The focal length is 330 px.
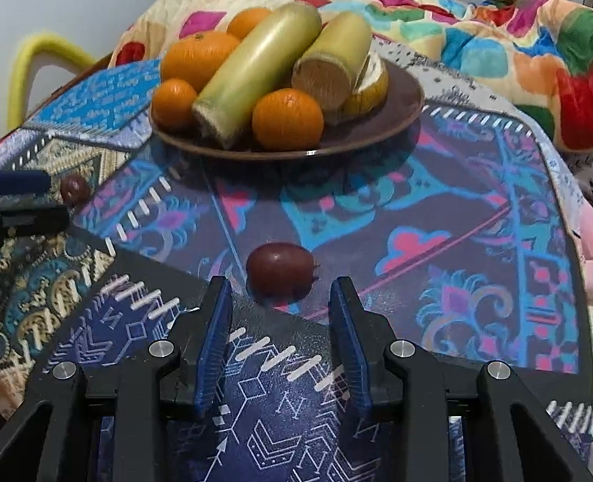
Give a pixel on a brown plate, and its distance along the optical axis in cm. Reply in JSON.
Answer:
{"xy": [394, 111], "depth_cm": 19.4}

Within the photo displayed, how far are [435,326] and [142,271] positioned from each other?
0.417ft

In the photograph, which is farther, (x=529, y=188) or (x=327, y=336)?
(x=529, y=188)

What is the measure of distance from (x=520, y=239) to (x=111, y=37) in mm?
1712

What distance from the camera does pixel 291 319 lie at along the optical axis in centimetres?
12.4

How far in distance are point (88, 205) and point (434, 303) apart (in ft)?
0.63

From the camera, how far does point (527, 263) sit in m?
0.13

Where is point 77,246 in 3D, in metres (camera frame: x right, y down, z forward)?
(-0.117, 0.006, 0.149)

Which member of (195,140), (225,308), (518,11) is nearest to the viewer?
(225,308)

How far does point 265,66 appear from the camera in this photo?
16.3 centimetres

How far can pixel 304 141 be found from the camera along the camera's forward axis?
155mm

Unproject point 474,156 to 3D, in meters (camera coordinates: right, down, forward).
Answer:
(0.114, -0.050, 0.181)

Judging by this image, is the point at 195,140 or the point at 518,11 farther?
the point at 518,11

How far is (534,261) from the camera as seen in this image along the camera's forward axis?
0.13 metres

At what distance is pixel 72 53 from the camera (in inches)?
38.12

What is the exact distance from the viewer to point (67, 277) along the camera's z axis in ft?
0.44

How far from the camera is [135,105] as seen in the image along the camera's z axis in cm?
25.7

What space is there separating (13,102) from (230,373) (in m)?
1.35
